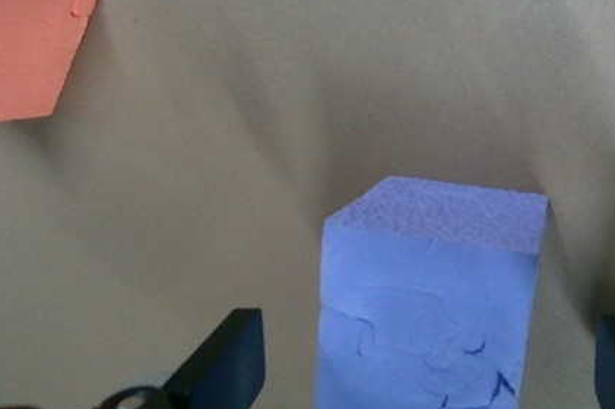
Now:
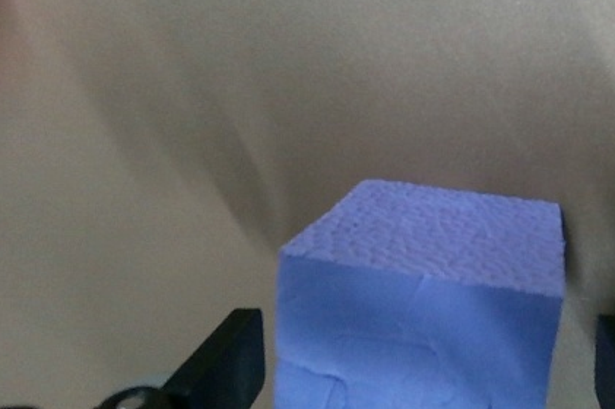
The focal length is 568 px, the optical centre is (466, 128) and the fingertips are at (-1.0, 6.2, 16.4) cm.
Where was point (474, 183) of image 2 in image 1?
[477, 179]
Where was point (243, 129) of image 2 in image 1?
[293, 136]
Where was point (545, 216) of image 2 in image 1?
[533, 204]
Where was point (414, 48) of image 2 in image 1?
[429, 69]
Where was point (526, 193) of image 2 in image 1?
[520, 187]
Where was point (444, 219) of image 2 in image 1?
[452, 204]
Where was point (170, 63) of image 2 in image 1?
[234, 82]
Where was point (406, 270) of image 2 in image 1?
[420, 235]
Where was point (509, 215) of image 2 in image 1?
[504, 202]
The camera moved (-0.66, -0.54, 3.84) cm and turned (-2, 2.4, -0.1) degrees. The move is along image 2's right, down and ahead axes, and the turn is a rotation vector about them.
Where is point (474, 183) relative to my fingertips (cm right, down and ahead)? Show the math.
In image 1: (477, 179)
Lens distortion: small
With the camera's turn undone = (477, 179) rotated by (2, -2.4, 0.1) degrees = (453, 159)
Disparity in y = 159 - 183 = -24 px
Pixels from centre = 159 - 128 = 31 px
Depth = (focal length * move down - pixels from centre * move ahead) / disparity = (568 * (-0.54) - 31 * 3.84) / (-24) = (-306.72 - 119.04) / (-24) = -425.76 / (-24) = 17.7 cm
Right of the camera = (x - centre x) * depth / focal length = (474 - 466) * 17.7 / 568 = 0.2 cm
Down from the camera = (y - centre y) * depth / focal length = (183 - 128) * 17.7 / 568 = 1.7 cm
Offset = (right, down, depth) - fingertips = (0.2, 1.7, 17.7) - (-1.0, 6.2, 16.4) = (1.2, -4.5, 1.3) cm
Between the fingers? no
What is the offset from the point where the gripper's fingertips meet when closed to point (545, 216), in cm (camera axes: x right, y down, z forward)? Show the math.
In image 1: (533, 204)
Lens distortion: small
With the camera's turn undone = (533, 204) rotated by (2, -2.4, 0.1) degrees = (509, 184)
Disparity in x = 509 - 545 = -36 px
Pixels from centre = 509 - 466 = 43 px
Depth = (focal length * move right - pixels from centre * move ahead) / disparity = (568 * (-0.66) - 43 * 3.84) / (-36) = (-374.88 - 165.12) / (-36) = -540 / (-36) = 15.0 cm
Right of the camera = (x - centre x) * depth / focal length = (545 - 466) * 15.0 / 568 = 2.1 cm
Down from the camera = (y - centre y) * depth / focal length = (216 - 128) * 15.0 / 568 = 2.3 cm
Offset = (right, down, depth) - fingertips = (2.1, 2.3, 15.0) - (-1.0, 6.2, 16.4) = (3.1, -3.9, -1.4) cm
Between the fingers? no
